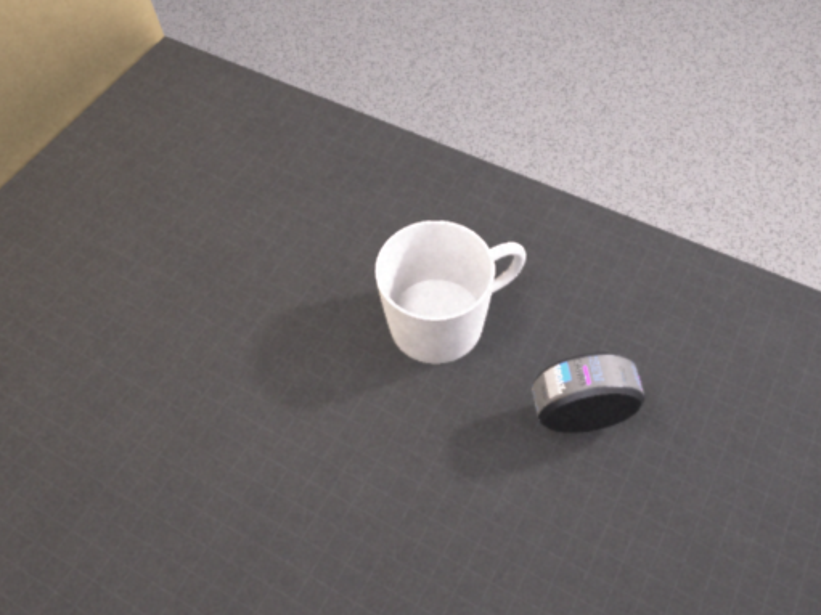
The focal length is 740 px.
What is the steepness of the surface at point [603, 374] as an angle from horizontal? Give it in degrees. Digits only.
6
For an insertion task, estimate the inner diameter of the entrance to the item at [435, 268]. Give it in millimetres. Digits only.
94
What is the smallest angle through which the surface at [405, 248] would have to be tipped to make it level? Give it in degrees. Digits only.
87
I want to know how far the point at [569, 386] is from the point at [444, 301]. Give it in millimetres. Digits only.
168
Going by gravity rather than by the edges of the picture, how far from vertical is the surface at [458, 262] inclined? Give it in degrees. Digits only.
4
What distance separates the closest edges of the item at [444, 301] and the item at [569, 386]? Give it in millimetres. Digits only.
68
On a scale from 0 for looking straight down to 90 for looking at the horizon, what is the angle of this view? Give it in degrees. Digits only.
31
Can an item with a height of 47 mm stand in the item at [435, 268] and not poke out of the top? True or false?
true
